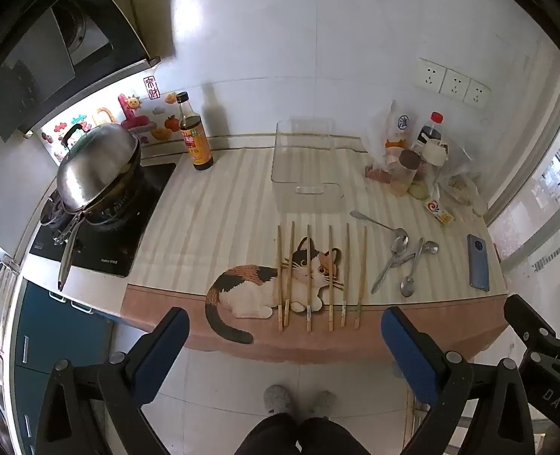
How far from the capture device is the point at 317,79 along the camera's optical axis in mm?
486

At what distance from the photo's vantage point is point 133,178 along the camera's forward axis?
510 millimetres

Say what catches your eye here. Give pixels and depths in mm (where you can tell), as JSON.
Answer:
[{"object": "clear plastic bin", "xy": [306, 158]}, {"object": "vinegar bottle", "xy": [194, 135], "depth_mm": 535}, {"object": "steel lid", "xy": [94, 173], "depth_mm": 404}, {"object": "cat-print tablecloth", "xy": [222, 218], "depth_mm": 528}, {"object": "blue phone", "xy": [478, 262], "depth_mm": 411}]

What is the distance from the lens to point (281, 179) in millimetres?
586

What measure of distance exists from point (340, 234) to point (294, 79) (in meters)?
0.397

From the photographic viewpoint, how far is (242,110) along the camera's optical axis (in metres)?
0.582

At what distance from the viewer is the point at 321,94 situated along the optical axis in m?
0.521

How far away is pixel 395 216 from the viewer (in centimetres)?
50.7

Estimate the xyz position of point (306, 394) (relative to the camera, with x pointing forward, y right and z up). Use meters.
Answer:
(0.874, 0.125, -0.783)

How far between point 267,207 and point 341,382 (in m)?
0.924

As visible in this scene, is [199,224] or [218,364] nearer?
[199,224]

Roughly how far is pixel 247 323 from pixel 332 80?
1.903 ft

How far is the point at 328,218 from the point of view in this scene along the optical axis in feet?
1.681

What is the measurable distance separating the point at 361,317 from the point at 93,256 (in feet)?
2.232

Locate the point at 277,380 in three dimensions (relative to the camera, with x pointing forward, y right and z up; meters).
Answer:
(0.922, -0.014, -0.722)

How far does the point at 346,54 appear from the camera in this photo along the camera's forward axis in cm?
41.5

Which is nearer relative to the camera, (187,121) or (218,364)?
(187,121)

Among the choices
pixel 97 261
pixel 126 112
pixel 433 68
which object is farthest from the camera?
pixel 126 112
